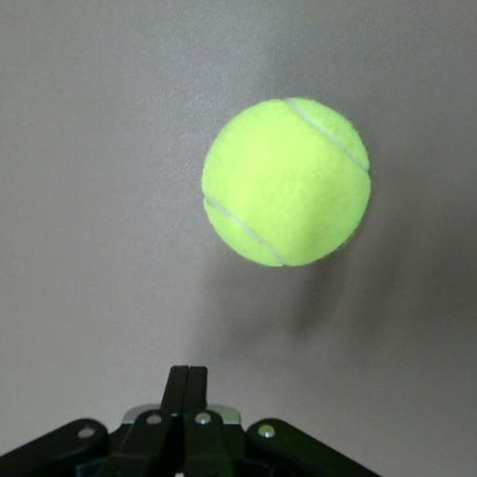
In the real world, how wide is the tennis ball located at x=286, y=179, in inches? ~2.3 inches.
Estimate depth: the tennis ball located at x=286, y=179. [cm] ~12.3 centimetres.
